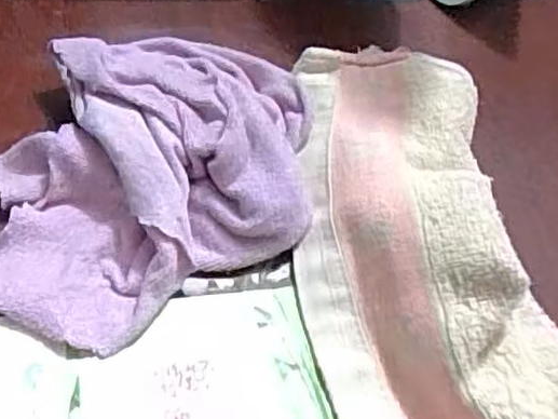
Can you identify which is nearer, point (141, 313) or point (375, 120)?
point (141, 313)

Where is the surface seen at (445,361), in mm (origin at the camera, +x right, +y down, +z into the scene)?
(62, 57, 298)

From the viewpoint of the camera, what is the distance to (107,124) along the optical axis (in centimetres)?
31.6

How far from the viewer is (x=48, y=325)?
0.287 m

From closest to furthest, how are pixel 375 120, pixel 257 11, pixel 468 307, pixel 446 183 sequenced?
pixel 468 307, pixel 446 183, pixel 375 120, pixel 257 11

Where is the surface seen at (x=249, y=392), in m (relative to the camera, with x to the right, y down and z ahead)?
(-0.014, 0.075, 0.302)

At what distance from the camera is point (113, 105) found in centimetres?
32.3

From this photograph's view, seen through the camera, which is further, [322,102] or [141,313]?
[322,102]

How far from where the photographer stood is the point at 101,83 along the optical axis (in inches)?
12.92

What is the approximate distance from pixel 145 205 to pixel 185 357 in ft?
0.220

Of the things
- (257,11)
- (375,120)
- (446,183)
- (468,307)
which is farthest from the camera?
(257,11)

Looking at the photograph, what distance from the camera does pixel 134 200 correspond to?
0.308 m

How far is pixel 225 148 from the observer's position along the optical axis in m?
0.323

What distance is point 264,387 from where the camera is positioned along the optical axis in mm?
306

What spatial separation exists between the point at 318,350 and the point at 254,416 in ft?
0.136

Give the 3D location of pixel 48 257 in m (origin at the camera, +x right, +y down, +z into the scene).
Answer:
(-0.106, 0.023, 0.308)

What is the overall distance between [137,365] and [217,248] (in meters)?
0.066

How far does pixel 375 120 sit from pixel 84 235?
159 millimetres

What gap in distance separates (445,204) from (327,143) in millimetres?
72

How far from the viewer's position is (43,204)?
31.9 centimetres

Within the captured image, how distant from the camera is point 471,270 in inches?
11.80

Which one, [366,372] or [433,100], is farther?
[433,100]
